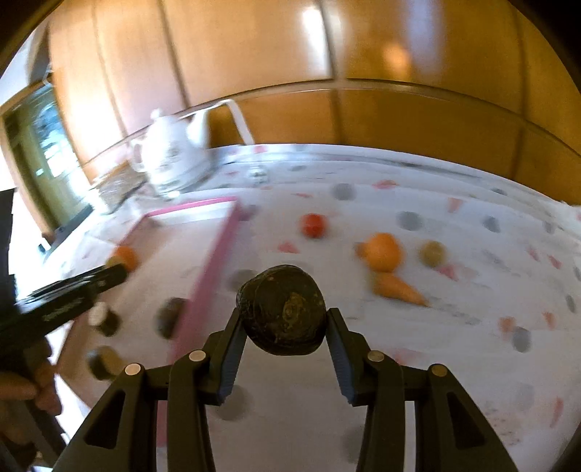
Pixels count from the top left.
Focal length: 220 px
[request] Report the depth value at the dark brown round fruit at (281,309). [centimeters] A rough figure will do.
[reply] 10 cm
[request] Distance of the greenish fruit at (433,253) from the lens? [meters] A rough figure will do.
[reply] 0.19 m
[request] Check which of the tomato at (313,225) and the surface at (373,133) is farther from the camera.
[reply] the surface at (373,133)
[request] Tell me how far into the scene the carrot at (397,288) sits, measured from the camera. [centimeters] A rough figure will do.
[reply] 18 cm
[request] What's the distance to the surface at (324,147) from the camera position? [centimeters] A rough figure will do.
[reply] 39 cm
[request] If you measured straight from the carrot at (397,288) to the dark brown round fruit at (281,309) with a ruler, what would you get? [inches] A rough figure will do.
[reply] 5 in
